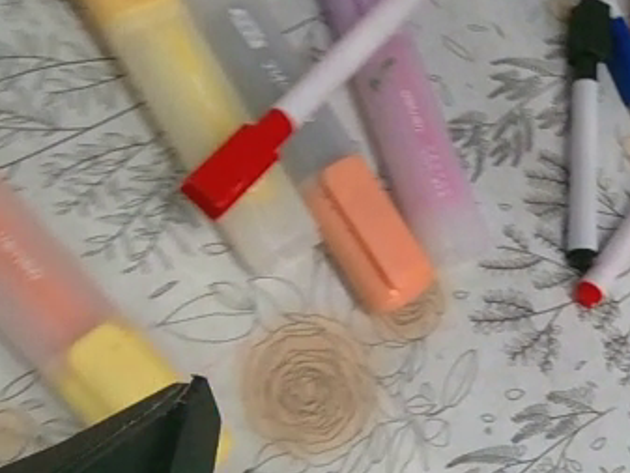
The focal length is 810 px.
- straight-line distance the red-capped marker @ (305, 86) to the yellow cap @ (114, 371): 9.1 cm
- the yellow cap @ (114, 371) distance from viewpoint: 19.9 cm
- point-to-point distance the spot at pixel (94, 28)–the spot at pixel (612, 49): 18.5 cm
- estimated depth of the spot at pixel (612, 49): 30.2 cm
- point-to-point distance the spot at pixel (455, 225)–the spot at pixel (559, 227): 5.2 cm
- depth reading for the red-capped marker @ (305, 86): 22.9 cm
